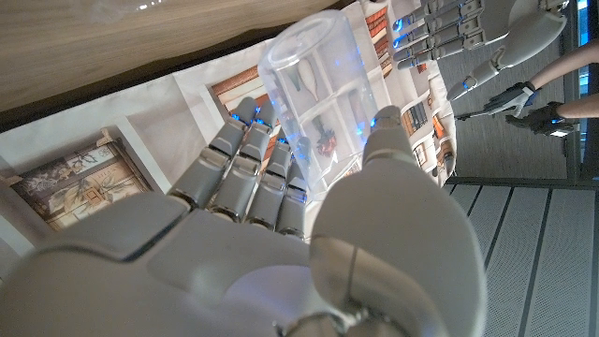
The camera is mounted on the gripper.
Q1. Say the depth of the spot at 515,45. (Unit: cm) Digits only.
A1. 27.2

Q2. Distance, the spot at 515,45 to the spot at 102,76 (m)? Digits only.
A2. 0.603

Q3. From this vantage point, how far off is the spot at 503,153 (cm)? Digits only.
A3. 168.4

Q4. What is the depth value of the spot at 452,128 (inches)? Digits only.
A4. 40.2

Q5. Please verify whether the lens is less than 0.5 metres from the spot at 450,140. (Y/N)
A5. N.

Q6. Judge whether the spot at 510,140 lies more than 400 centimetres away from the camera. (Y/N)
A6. N.

